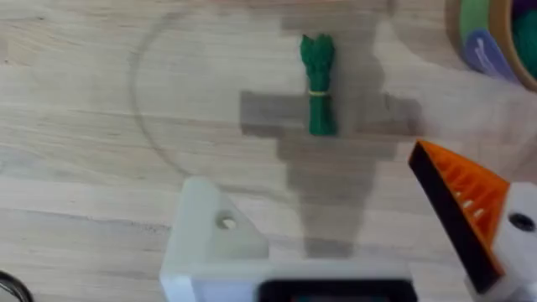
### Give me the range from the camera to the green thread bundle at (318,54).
About 0.293 metres

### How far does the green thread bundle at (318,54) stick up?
About 0.028 metres

